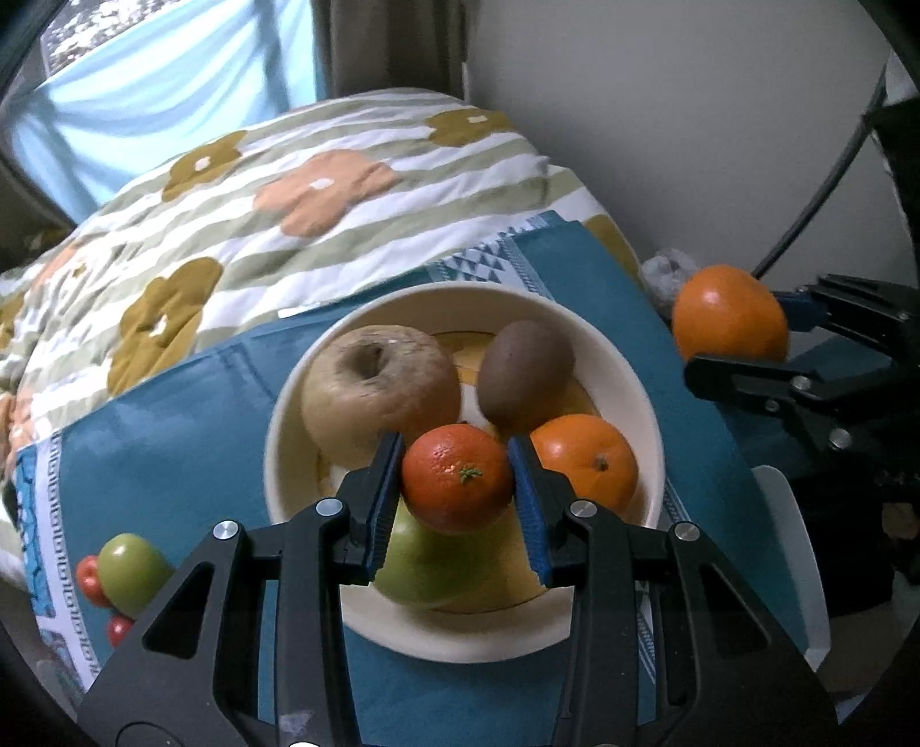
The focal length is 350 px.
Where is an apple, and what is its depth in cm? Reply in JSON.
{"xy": [380, 391], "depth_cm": 13.0}
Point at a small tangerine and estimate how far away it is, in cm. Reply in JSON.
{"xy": [457, 486], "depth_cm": 9.1}
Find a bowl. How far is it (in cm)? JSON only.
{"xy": [644, 403], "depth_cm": 16.8}
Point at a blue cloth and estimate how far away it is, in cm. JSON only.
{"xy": [173, 437], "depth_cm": 17.4}
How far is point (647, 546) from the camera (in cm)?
6.3
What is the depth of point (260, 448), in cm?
17.8
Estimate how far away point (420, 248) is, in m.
0.517
